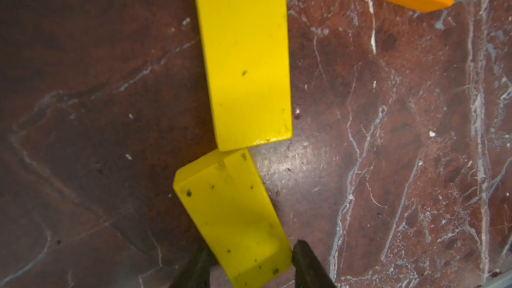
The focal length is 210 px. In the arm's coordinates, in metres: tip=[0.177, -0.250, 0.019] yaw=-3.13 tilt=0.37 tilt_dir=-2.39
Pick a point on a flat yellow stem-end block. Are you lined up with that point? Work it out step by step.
Flat yellow stem-end block: pixel (233, 223)
Where the gripper would land: (252, 251)
Offset right in the image ≈ -0.010 m
Offset up in the image ≈ 0.019 m
Image right, in the arm's axes = (cos(yaw), sin(yaw)) = (cos(-3.13), sin(-3.13)) = (-1.000, -0.012)
Image up, in the arm's axes = (-sin(yaw), cos(yaw)) = (0.012, -1.000)
Move = offset right × image right + offset up × image up = -0.010 × (-1.000, -0.012) + 0.019 × (0.012, -1.000) = (0.010, -0.019) m
New position = tip + move = (0.177, -0.250) + (0.010, -0.019) = (0.187, -0.269) m
Distance to move = √(0.010² + (-0.019)²) = 0.021 m
Lined up (within 0.02 m)? 0.021 ≥ 0.02, so no
